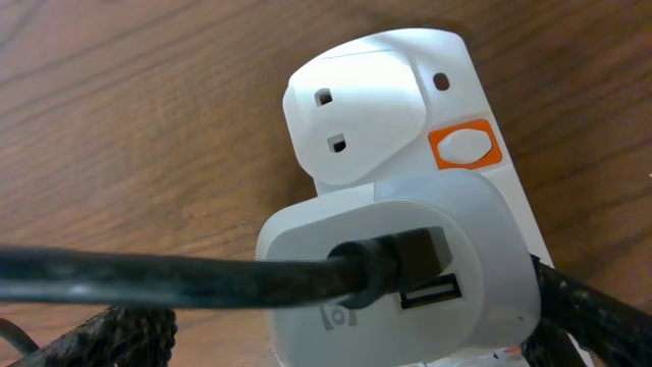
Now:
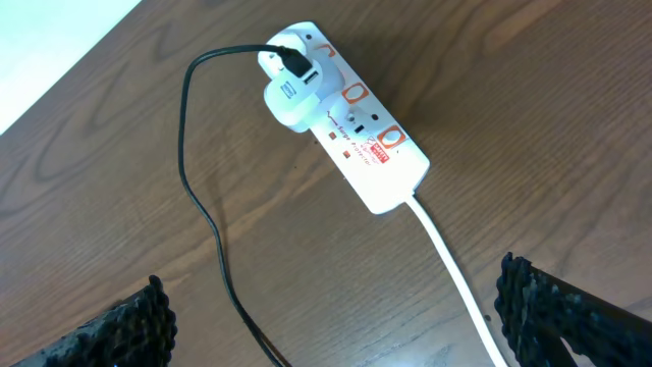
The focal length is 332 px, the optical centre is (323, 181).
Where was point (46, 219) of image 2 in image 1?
out of view
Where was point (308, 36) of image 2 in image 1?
[439, 79]
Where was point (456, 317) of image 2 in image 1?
out of view
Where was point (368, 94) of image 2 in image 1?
hidden
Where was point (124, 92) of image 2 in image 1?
[41, 39]
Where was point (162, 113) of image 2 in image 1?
[87, 111]
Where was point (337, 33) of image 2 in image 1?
[507, 78]
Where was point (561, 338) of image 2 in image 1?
on the gripper
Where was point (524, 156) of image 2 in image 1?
out of view
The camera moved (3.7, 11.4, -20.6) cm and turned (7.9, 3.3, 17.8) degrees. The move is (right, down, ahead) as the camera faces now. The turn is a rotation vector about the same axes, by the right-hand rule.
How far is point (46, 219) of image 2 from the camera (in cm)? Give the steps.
Same point in image 1: out of view, so can't triangulate
Depth ≈ 42.8 cm
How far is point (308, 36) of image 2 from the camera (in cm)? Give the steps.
Same point in image 1: (439, 79)
Lens distortion: small
With the camera's turn undone = (439, 79) rotated by (-7.9, -3.3, -17.8) degrees = (387, 102)
Disparity in x = 387 - 308 = 79 px
Pixels from centre = 387 - 323 = 64 px
Depth = (focal length × move right - pixels from centre × move ahead) / disparity = (332 × 3.7 - 64 × (-20.6)) / 79 = (1228.4 - (-1318.4)) / 79 = 2546.8 / 79 = 32.2 cm
